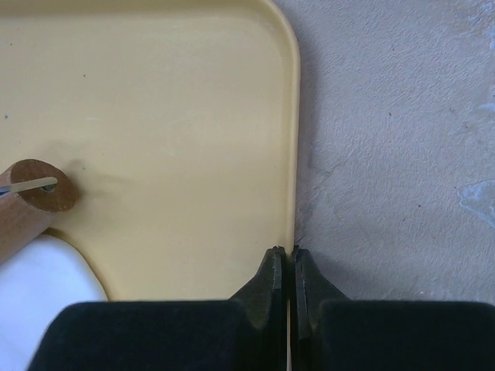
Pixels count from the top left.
right or left: where does the yellow tray at [137, 92] have to go to get to the small rolling pin? Answer: Left.
The yellow tray at [137, 92] won't move. To reach it, does the small rolling pin go up or down in the image? Answer: Up.
If the gripper were moved 0.031 m forward, would its fingertips pass beyond the yellow tray at [137, 92]? (Y/N) Answer: N.
Would 0.02 m of travel straight ahead put the fingertips further forward than the small rolling pin? (Y/N) Answer: Y.
